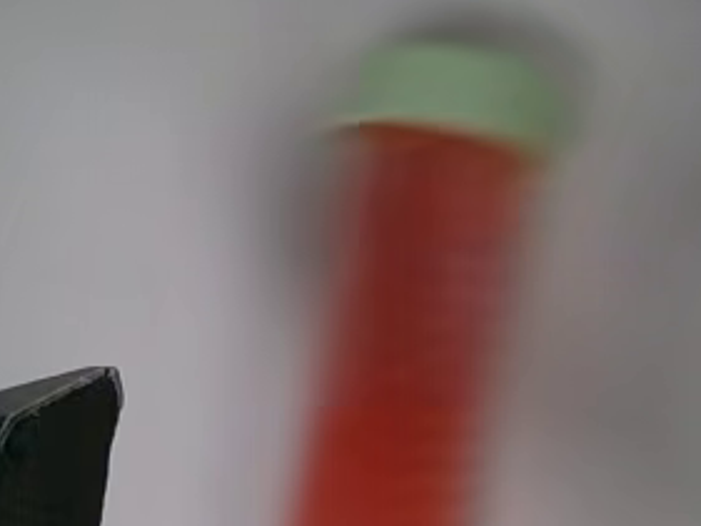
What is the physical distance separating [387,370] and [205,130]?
0.170 ft

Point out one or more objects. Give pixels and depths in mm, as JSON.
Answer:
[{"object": "tube", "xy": [410, 444], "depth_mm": 137}]

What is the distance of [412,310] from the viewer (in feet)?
0.455

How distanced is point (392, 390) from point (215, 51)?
6.4 centimetres

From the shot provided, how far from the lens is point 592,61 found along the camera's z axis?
6.27 inches

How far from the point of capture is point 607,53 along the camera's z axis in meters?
0.159

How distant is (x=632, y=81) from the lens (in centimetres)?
15.8

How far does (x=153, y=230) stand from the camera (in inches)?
6.25

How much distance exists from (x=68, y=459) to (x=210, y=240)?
2.94 inches

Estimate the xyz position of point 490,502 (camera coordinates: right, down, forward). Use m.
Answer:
(0.021, 0.036, 0.144)

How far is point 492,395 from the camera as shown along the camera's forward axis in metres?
0.144

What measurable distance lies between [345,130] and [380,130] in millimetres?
20

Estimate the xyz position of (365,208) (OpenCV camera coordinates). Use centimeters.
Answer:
(0.2, -0.8, 14.3)

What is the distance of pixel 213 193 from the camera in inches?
6.29

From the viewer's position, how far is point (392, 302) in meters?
0.139
